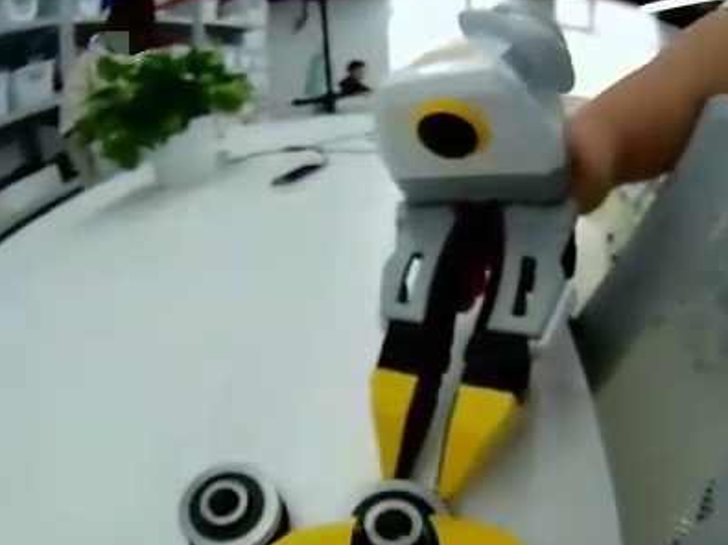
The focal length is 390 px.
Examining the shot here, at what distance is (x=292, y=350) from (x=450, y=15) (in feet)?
15.437

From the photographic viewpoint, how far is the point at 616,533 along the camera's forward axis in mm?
107

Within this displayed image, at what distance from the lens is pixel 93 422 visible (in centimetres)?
18.3

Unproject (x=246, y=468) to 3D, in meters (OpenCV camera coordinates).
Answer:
(-0.049, 0.077, 0.139)

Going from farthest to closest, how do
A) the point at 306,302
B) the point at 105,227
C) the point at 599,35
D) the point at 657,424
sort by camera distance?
the point at 599,35 > the point at 105,227 > the point at 306,302 > the point at 657,424

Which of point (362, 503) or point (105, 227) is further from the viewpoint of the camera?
point (105, 227)

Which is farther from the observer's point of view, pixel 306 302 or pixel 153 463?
pixel 306 302

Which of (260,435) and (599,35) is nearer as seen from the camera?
(260,435)

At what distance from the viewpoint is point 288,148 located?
2.849 feet

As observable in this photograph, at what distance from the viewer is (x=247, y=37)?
3431 millimetres

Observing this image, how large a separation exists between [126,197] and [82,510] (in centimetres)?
76.0

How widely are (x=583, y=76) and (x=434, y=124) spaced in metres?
4.740

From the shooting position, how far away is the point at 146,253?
16.16 inches

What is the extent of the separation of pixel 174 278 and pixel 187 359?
0.136m

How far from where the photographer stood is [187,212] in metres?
0.530

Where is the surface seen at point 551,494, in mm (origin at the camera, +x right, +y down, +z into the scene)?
(79, 90, 131)

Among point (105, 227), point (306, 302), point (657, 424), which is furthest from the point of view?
point (105, 227)

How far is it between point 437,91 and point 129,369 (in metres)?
0.243

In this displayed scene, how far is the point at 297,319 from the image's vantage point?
260mm

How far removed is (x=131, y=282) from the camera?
1.127 ft

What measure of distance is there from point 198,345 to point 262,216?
249 millimetres

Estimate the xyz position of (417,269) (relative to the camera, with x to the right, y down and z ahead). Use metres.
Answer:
(0.024, -0.001, 0.176)

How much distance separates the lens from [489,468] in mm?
147
